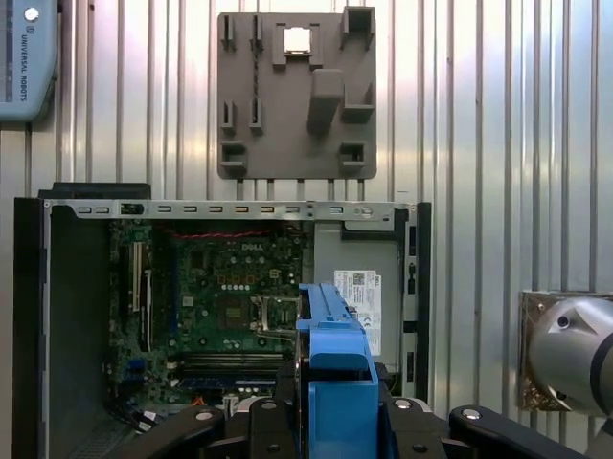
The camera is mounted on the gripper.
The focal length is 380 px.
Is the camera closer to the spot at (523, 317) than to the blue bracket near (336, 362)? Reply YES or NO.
NO.
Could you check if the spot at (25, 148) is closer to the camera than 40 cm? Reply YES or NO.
NO.
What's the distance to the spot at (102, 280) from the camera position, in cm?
Roughly 45.7 cm from the viewpoint.
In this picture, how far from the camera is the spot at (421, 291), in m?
Maybe 0.335 m.
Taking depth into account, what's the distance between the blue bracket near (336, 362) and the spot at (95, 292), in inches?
They're about 15.8 in apart.
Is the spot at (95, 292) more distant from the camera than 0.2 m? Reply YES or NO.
YES.
